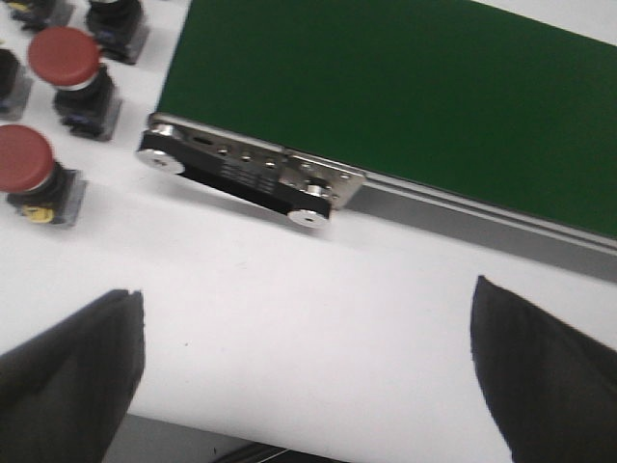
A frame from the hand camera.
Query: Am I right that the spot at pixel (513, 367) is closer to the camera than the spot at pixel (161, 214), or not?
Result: yes
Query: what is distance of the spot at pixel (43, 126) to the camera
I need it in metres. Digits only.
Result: 0.332
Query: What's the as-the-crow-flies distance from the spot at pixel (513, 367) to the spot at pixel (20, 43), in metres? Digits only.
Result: 0.389
